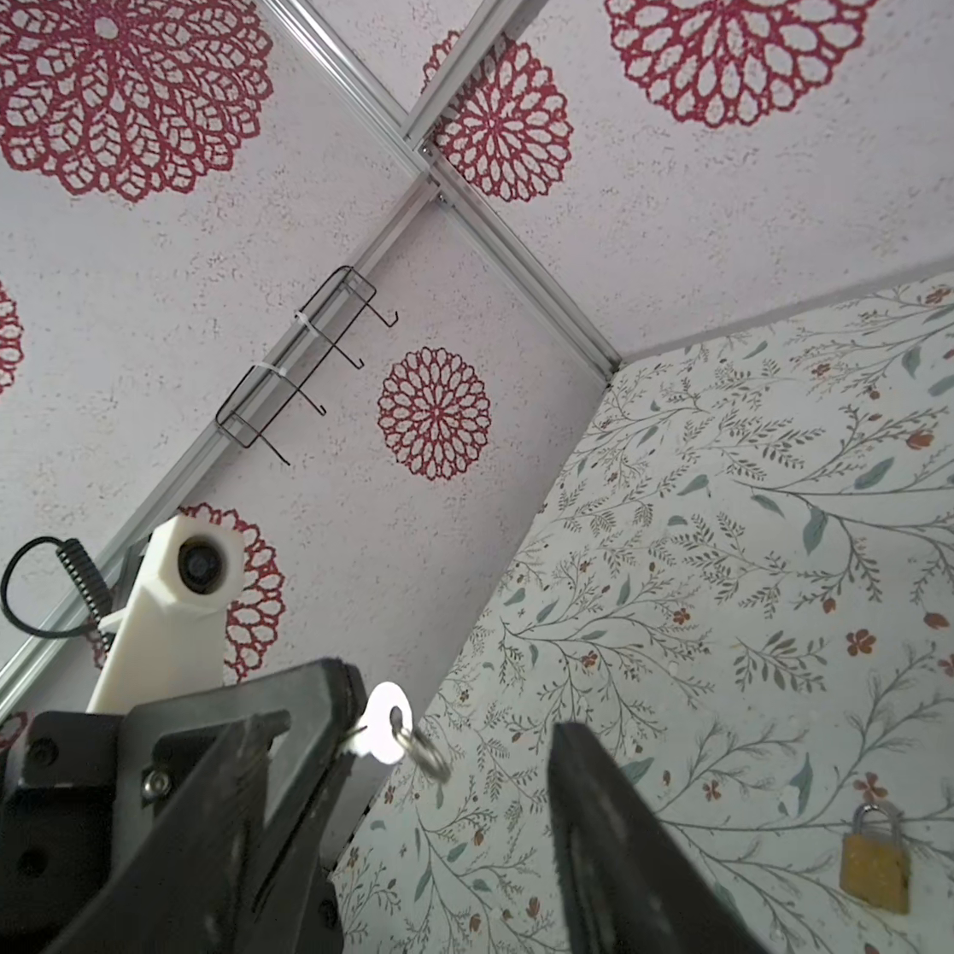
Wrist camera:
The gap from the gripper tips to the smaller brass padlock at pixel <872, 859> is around 12.6 in.
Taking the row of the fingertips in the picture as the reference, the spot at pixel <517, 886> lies below it.
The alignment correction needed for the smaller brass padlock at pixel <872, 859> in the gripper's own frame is 8.8 in to the right and 8.2 in down.
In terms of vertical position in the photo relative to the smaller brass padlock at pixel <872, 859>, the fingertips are further up.
